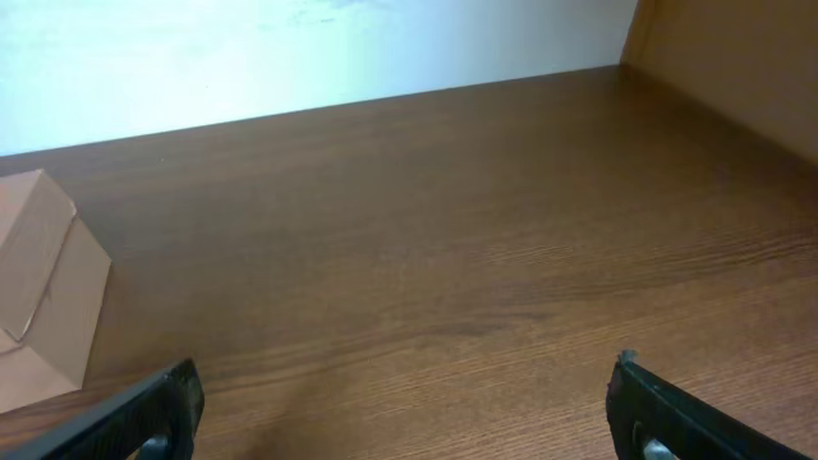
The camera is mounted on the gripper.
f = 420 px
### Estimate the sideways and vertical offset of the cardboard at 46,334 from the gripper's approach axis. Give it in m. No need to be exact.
The alignment correction needed for the cardboard at 46,334 in gripper coordinates is 0.23 m to the left and 0.10 m down.

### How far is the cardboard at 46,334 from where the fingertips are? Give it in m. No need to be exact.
Straight-line range from the fingertips to the cardboard at 46,334: 0.29 m.

